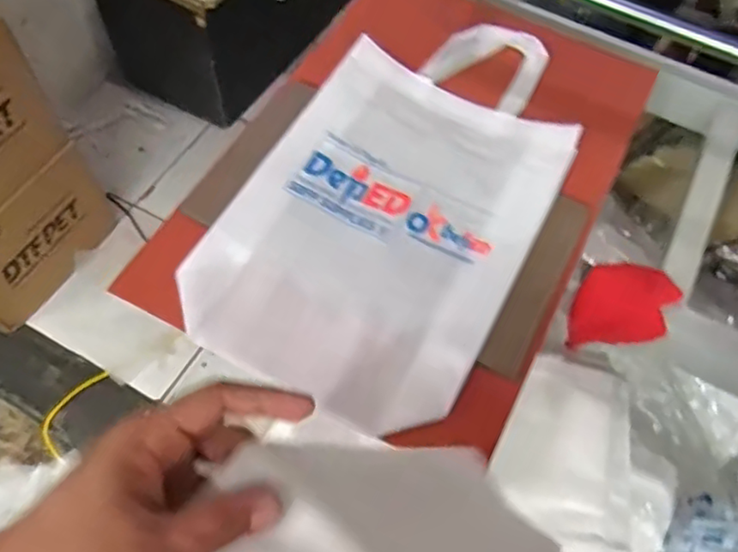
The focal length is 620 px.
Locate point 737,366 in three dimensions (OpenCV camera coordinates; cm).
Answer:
(63.7, 15.6, 106.6)

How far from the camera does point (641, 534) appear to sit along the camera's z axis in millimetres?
832

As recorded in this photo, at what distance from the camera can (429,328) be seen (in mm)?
597

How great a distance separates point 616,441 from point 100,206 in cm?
132.1

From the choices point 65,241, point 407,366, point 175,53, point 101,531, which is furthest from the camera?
point 175,53

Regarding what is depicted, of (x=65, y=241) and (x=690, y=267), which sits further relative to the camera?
(x=65, y=241)

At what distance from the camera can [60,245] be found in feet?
4.876

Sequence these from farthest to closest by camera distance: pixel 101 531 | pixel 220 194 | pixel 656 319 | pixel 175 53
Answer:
pixel 175 53
pixel 656 319
pixel 220 194
pixel 101 531

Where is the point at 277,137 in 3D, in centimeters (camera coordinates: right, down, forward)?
(-10.4, -15.8, 70.5)

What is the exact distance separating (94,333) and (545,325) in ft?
3.982

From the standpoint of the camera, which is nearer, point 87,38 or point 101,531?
point 101,531

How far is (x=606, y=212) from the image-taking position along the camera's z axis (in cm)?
123.7

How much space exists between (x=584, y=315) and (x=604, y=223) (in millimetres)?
501

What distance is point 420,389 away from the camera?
56.5 cm

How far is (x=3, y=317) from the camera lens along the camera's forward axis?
1438mm

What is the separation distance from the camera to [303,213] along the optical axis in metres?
0.653

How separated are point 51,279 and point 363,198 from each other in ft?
3.709

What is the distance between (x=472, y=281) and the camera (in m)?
0.620

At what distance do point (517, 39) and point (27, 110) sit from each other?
0.964 m

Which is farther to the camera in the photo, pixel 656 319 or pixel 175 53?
pixel 175 53

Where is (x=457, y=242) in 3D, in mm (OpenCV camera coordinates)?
(93, -36, 646)

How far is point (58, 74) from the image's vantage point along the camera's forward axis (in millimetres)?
1726

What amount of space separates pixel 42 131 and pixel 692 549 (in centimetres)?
138.8
